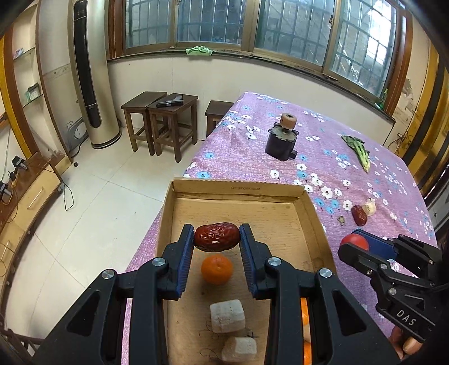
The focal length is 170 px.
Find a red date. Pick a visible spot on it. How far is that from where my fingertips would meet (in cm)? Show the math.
Where the fingertips would meet: pixel (215, 229), depth ≈ 13.1 cm
Red date: pixel (217, 237), depth ≈ 10.7 cm
Forward = object depth - fingertip depth = 10.7 - 13.1 = -2.4 cm
Right of the fingertips ≈ 0.1 cm
Down from the fingertips ≈ -0.1 cm
Total distance = sqrt(forward^2 + right^2 + down^2) = sqrt((-2.4)^2 + 0.1^2 + (-0.1)^2) = 2.4 cm
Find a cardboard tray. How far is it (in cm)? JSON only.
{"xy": [238, 189], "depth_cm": 23.8}
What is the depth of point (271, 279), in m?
0.071
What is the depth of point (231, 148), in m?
0.342
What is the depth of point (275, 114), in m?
0.510
